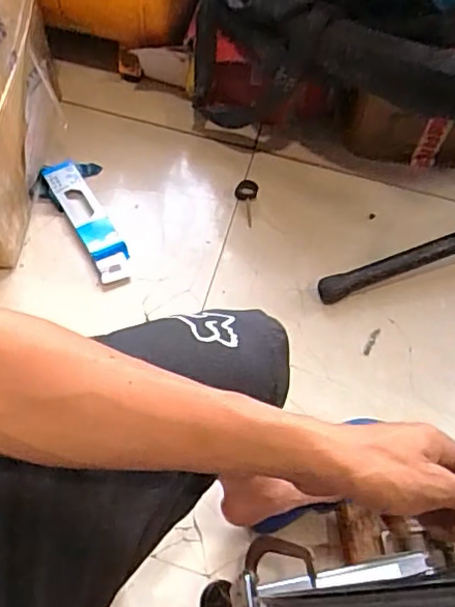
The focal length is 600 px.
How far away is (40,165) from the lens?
113.7 cm

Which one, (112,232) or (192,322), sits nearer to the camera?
(192,322)

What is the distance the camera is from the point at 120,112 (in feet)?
4.168

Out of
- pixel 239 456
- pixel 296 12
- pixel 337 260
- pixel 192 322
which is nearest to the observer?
pixel 239 456

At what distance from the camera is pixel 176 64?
121.3cm

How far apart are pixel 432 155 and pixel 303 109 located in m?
0.298

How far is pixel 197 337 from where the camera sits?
477 mm

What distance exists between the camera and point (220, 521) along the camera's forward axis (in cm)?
91.8

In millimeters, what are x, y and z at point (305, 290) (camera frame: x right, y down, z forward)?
(141, -23, 1118)

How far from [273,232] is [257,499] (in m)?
0.549

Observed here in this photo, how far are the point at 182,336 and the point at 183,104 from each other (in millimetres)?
905

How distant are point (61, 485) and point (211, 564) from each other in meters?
0.564

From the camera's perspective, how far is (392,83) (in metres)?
1.044

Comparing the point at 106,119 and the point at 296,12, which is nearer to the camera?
the point at 296,12

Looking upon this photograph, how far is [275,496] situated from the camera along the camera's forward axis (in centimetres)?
80.9

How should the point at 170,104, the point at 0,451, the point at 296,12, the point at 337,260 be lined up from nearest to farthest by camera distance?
the point at 0,451, the point at 296,12, the point at 337,260, the point at 170,104

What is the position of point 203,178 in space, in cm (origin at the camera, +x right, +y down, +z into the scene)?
(-5.0, -25.1, 120.8)

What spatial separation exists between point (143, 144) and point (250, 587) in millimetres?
877

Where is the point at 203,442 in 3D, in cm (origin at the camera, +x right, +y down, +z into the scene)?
(-1.5, 8.5, 36.5)

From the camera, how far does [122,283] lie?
107.6 centimetres

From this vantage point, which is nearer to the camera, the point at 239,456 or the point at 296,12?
the point at 239,456

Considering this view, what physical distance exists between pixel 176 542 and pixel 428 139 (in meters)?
0.868

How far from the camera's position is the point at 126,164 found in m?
1.214
